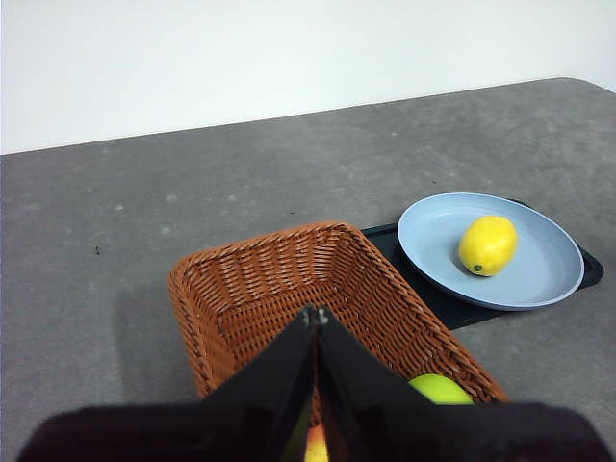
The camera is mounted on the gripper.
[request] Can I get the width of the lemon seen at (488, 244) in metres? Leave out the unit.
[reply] 0.072
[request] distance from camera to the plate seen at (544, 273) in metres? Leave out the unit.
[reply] 0.496
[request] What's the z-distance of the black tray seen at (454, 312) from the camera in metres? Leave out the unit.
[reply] 0.447
